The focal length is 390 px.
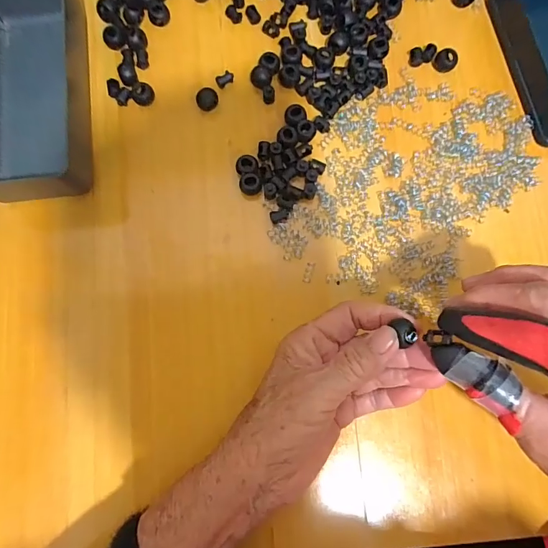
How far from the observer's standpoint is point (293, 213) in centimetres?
31.1

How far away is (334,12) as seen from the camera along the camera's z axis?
33.3cm

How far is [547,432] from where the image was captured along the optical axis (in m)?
0.18

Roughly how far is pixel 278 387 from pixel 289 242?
0.12m

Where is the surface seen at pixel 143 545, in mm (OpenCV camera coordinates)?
(-71, 147, 215)

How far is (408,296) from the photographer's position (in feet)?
0.98

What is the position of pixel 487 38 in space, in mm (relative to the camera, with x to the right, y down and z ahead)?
(185, -204, 339)

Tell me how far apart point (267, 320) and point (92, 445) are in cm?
15.5

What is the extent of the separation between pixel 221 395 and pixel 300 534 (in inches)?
4.37

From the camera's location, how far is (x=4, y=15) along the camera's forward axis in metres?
0.34

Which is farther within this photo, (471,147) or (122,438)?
(471,147)

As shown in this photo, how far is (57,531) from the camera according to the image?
27.5 centimetres

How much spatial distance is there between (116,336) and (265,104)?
222 millimetres

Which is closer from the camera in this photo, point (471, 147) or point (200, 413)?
point (200, 413)

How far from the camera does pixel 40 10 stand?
0.36 metres

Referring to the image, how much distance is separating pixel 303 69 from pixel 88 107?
0.18m

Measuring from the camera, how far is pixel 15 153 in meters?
0.33

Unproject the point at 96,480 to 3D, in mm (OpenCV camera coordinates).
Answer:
(-126, 147, 283)

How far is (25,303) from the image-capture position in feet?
1.00

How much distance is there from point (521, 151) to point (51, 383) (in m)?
0.41

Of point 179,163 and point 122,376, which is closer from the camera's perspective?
point 122,376
